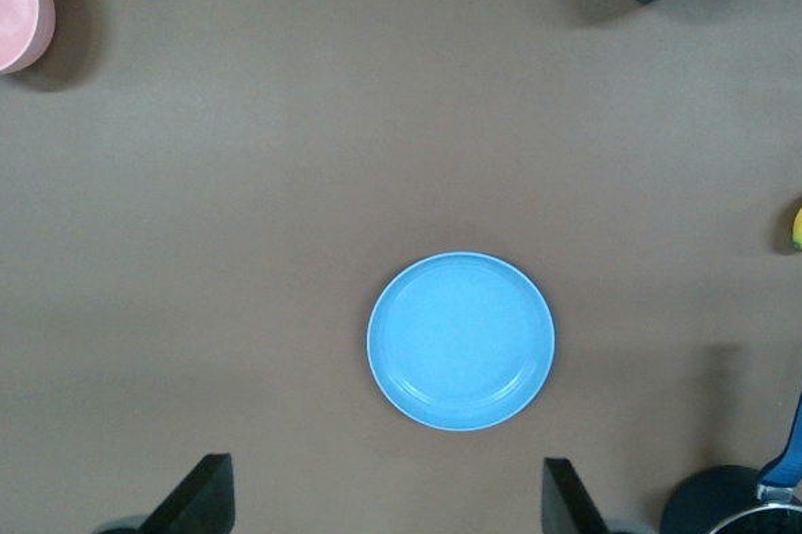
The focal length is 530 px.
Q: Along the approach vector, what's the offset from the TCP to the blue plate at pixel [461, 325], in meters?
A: 0.405 m or so.
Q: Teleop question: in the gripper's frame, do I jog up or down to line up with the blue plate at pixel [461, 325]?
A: Shift down.
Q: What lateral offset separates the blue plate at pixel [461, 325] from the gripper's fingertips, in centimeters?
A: 5.1 cm right, roughly.
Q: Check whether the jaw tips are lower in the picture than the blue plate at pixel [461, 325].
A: Yes.
